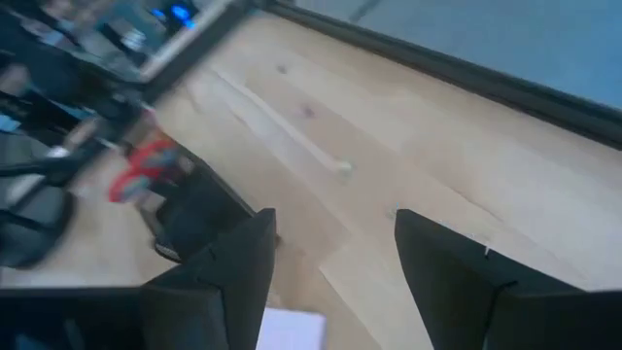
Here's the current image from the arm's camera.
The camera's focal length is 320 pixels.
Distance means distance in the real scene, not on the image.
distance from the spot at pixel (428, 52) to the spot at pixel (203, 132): 14.0 in
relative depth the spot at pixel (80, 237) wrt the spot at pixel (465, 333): 17.9 in
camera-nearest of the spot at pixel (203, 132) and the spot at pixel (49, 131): the spot at pixel (203, 132)
